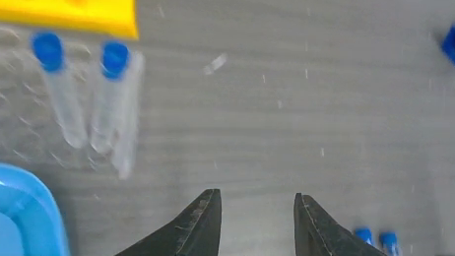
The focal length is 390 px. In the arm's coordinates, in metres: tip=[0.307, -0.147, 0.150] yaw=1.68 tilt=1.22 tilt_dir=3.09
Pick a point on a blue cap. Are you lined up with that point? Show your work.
Blue cap: at (115, 57)
Spot straight below the gripper: (175, 232)
Offset right in the picture ≈ -0.055 m
Offset up in the picture ≈ 0.074 m
Picture right, in the arm's axes = (cos(yaw), sin(yaw)) = (cos(1.68), sin(1.68)) = (-0.109, 0.994)
Picture up, in the arm's axes = (-sin(yaw), cos(yaw)) = (-0.994, -0.109)
Move = offset right · picture right + offset up · picture up = -0.055 · (-0.109, 0.994) + 0.074 · (-0.994, -0.109) = (-0.068, -0.063) m
New position = tip + move = (0.307, -0.147) + (-0.068, -0.063) = (0.239, -0.210) m
Length of the move = √((-0.068)² + (-0.063)²) = 0.093 m
Lined up (within 0.02 m)? 0.093 ≥ 0.02, so no
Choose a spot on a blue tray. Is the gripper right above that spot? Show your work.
Blue tray: at (3, 217)
Spot straight below the gripper: (175, 232)
Offset right in the picture ≈ -0.100 m
Offset up in the picture ≈ 0.001 m
Picture right, in the arm's axes = (cos(yaw), sin(yaw)) = (cos(1.68), sin(1.68)) = (-0.109, 0.994)
Picture up, in the arm's axes = (-sin(yaw), cos(yaw)) = (-0.994, -0.109)
Move = offset right · picture right + offset up · picture up = -0.100 · (-0.109, 0.994) + 0.001 · (-0.994, -0.109) = (0.010, -0.100) m
New position = tip + move = (0.307, -0.147) + (0.010, -0.100) = (0.317, -0.247) m
Length of the move = √(0.010² + (-0.100)²) = 0.100 m
Lined up (within 0.02 m)? 0.100 ≥ 0.02, so no
